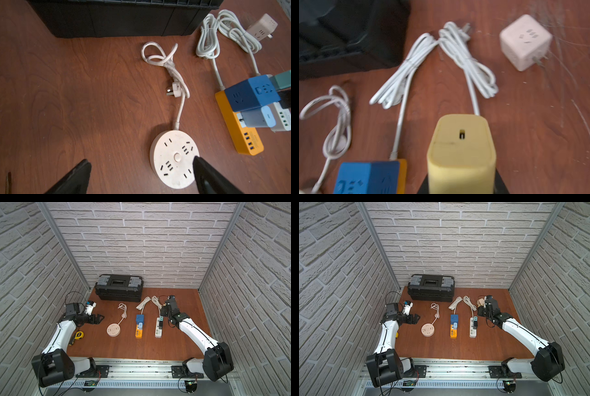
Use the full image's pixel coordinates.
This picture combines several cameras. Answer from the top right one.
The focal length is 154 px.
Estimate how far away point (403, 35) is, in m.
0.381
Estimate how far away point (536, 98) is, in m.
0.261
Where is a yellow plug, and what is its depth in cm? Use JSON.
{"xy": [462, 154], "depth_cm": 6.0}
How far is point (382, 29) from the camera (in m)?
0.302
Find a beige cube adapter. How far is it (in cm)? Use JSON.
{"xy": [525, 41], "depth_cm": 24.2}
